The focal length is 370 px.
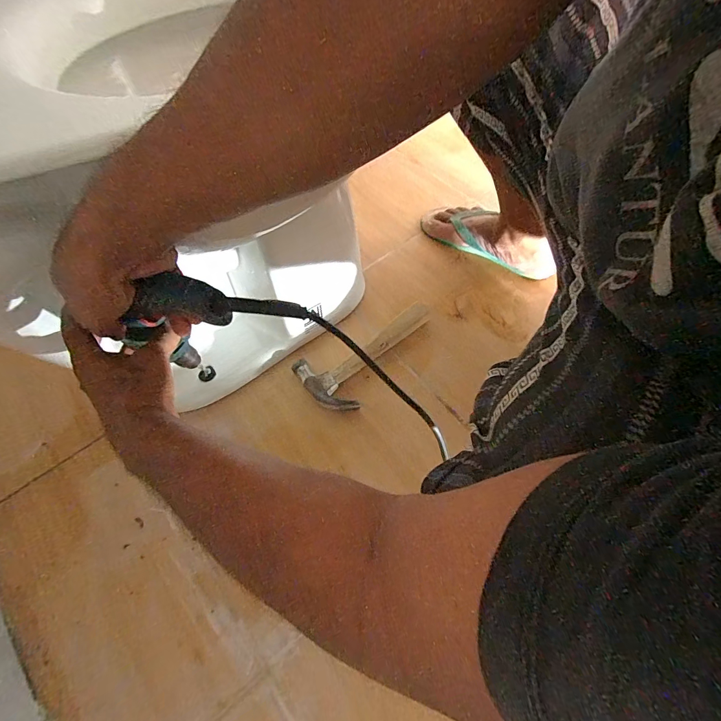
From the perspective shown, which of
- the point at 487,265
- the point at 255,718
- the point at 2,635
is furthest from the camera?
the point at 487,265

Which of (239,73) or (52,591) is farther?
(52,591)

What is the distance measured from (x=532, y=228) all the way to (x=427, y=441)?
39.1cm

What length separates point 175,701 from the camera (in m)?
0.41

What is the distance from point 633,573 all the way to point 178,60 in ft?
2.07

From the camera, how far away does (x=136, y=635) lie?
17.59 inches

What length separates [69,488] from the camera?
537 millimetres

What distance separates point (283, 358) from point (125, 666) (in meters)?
0.43

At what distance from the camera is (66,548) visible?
497 millimetres

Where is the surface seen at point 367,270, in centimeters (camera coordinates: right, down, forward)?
(1.3, -17.5, 70.8)

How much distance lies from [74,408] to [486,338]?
0.69m

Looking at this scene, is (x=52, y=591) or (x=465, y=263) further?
(x=465, y=263)

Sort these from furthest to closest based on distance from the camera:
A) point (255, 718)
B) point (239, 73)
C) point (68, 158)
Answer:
point (255, 718)
point (68, 158)
point (239, 73)

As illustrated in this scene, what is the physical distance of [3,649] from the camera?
44.6 centimetres

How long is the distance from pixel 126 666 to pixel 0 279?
45.4cm

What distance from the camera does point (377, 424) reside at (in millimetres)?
571

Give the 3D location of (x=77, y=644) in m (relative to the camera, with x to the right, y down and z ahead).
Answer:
(-0.343, 0.345, 0.444)

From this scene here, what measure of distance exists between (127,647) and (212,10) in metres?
0.77

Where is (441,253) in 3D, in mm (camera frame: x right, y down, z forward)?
(162, -215, 735)

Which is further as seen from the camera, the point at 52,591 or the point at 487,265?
the point at 487,265

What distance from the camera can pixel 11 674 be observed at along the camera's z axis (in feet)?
1.42

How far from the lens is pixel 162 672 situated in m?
0.42

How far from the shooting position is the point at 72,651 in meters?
0.44
